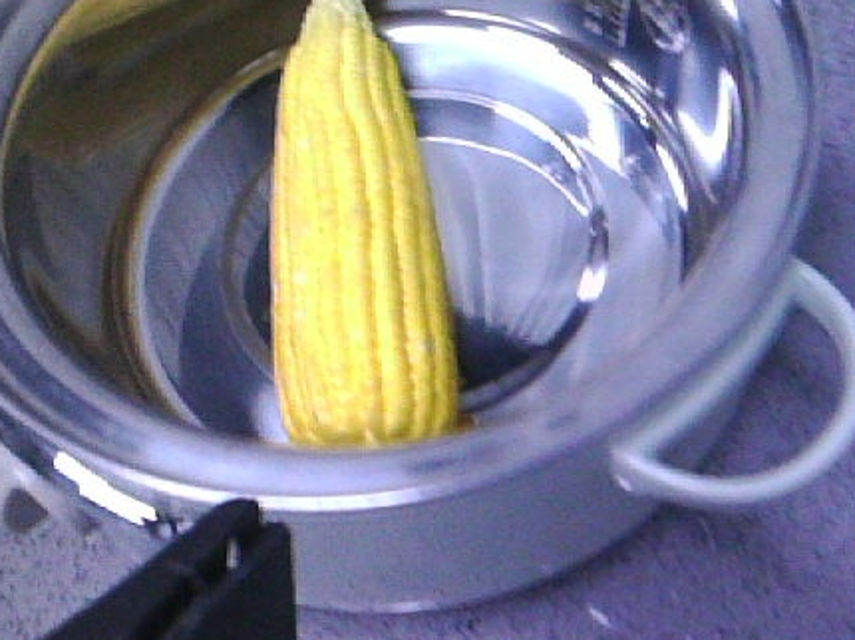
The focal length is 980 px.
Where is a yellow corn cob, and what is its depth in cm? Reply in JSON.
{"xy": [354, 239], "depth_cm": 28.5}
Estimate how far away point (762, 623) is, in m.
0.33
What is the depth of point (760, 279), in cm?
23.3
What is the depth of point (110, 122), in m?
0.31
